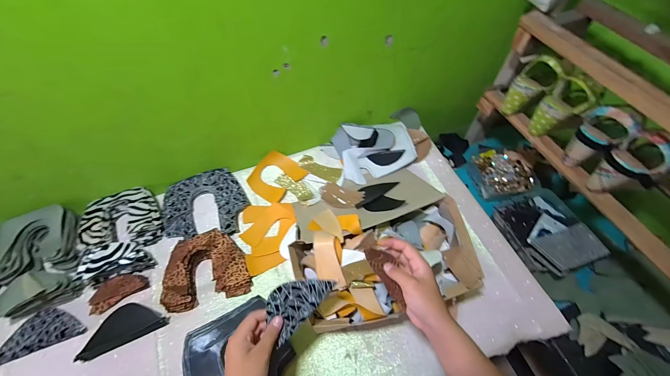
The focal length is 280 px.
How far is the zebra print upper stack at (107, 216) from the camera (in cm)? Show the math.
Opposite edges: (78, 223), (163, 223)
Actual size ≈ 19.7 cm
Size in the image = 163 − 78 = 85 px
Distance = focal length × actual size / size in the image = 280 × 19.7 / 85 = 64.9 cm
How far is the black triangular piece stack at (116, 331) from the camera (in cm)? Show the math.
Opposite edges: (74, 361), (168, 317)
Actual size ≈ 20.4 cm
Size in the image = √((168 − 74)² + (361 − 317)²) = 104 px
Distance = focal length × actual size / size in the image = 280 × 20.4 / 104 = 54.9 cm
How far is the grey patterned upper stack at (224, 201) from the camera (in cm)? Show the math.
Opposite edges: (162, 203), (250, 203)
Actual size ≈ 21.3 cm
Size in the image = 250 − 162 = 88 px
Distance = focal length × actual size / size in the image = 280 × 21.3 / 88 = 67.8 cm
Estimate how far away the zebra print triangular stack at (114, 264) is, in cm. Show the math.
Opposite edges: (72, 280), (152, 255)
Actual size ≈ 17.7 cm
Size in the image = √((152 − 72)² + (280 − 255)²) = 84 px
Distance = focal length × actual size / size in the image = 280 × 17.7 / 84 = 59.0 cm
